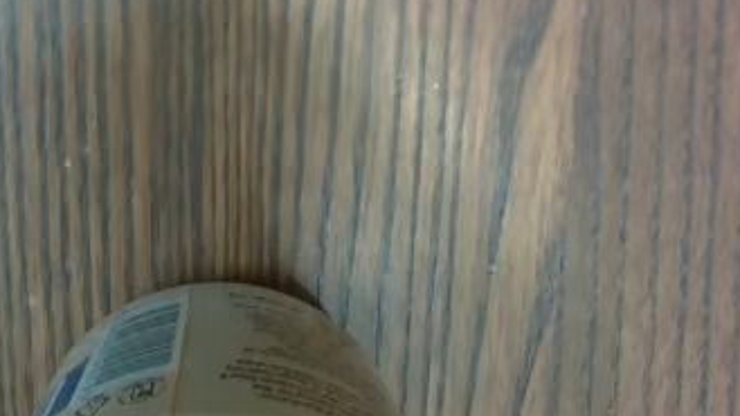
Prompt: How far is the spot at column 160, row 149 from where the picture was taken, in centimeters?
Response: Roughly 13.0 centimeters.

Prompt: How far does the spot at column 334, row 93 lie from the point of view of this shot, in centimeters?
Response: Roughly 13.8 centimeters.

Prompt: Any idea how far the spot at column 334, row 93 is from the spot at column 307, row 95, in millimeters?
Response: Roughly 5 millimeters.

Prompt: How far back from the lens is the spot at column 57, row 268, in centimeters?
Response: Roughly 12.7 centimeters.

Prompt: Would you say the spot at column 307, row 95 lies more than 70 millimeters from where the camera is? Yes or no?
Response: Yes.

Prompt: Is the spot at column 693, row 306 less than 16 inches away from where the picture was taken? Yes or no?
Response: Yes.

